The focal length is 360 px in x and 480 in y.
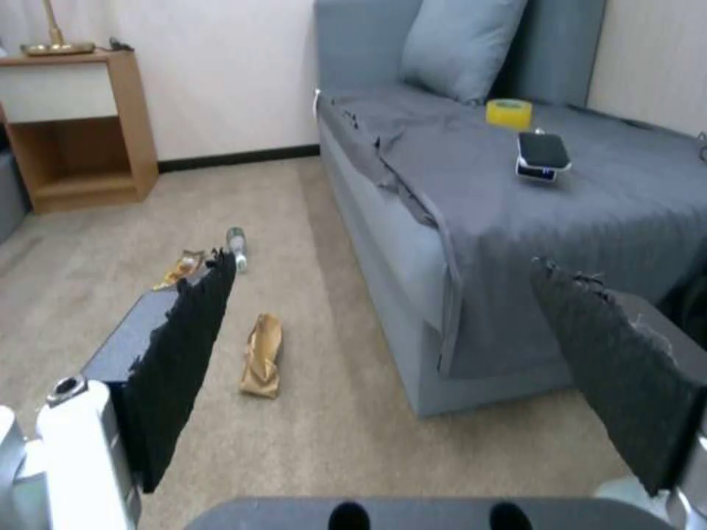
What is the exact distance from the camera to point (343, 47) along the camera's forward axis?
1660 millimetres

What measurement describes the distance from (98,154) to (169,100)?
14.49 inches

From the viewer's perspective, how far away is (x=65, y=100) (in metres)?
1.345

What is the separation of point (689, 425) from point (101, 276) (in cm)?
132.6

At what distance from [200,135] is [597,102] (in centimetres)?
168.8

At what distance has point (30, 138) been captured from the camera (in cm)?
143.0

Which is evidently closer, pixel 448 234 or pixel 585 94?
pixel 448 234

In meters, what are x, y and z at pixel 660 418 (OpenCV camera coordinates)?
(0.064, 0.024, 0.074)

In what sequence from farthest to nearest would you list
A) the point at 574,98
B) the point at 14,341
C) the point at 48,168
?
1. the point at 48,168
2. the point at 574,98
3. the point at 14,341

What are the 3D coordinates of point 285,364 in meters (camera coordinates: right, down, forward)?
(-0.158, 0.167, 0.816)

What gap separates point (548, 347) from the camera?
585 millimetres

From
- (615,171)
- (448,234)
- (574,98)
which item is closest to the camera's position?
(448,234)

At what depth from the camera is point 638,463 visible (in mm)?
81

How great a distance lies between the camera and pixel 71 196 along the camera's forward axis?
1.476 meters

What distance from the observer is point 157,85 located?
1.695 meters

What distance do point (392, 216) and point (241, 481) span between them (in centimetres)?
43.1

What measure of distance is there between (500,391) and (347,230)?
688 millimetres

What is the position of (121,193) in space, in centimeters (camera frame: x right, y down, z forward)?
(-99.2, -23.1, 151.8)

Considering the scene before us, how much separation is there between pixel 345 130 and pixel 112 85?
3.261 ft

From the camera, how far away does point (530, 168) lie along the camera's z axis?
2.098 ft

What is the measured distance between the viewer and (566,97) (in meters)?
1.129

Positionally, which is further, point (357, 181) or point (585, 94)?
point (585, 94)

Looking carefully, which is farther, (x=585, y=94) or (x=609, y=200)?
(x=585, y=94)
